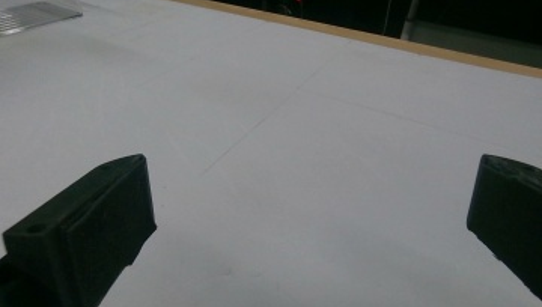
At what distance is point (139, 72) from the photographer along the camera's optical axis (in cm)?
30.6

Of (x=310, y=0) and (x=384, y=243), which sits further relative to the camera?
(x=310, y=0)

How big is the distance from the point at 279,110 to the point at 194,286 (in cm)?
15.5

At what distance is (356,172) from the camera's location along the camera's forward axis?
0.680ft

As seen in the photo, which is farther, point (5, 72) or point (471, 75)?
point (471, 75)

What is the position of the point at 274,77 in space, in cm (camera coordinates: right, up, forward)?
(0.4, 7.1, 30.7)

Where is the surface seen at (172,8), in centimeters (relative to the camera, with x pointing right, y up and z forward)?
(-14.0, 20.7, 47.1)

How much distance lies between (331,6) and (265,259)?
1.748 m

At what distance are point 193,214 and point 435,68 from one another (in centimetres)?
29.2

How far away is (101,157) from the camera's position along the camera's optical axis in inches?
8.36

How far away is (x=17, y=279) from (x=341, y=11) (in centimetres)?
179.6

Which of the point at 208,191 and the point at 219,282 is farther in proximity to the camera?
the point at 208,191

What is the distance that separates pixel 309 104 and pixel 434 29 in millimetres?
1418

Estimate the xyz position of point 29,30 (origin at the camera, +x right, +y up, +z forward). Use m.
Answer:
(-0.275, 0.140, 0.383)

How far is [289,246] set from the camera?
163 millimetres

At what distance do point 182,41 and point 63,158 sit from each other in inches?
8.27

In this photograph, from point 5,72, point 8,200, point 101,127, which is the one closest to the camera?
point 8,200

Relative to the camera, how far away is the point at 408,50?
1.324ft

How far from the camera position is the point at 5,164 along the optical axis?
204 millimetres

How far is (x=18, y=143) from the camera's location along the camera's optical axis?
0.220m

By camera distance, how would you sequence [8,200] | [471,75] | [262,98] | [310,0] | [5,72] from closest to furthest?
[8,200] → [262,98] → [5,72] → [471,75] → [310,0]

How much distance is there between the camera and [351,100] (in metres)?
0.278

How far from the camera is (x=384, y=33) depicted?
1534 millimetres
